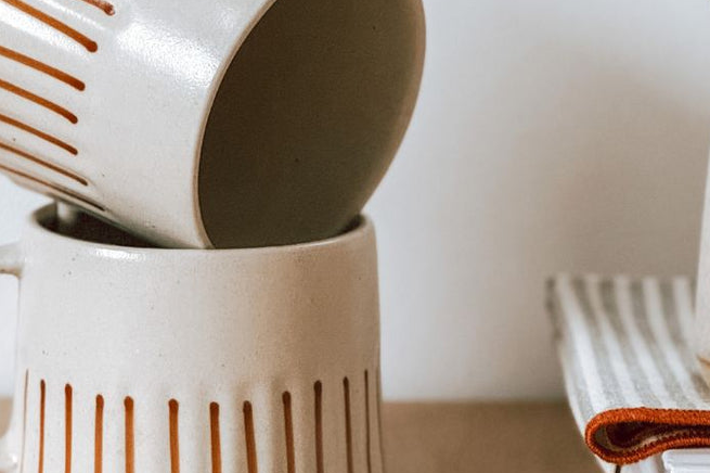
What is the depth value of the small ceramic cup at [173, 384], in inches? 20.4 inches
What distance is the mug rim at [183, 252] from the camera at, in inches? 20.3 inches
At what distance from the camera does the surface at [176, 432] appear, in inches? 20.4 inches
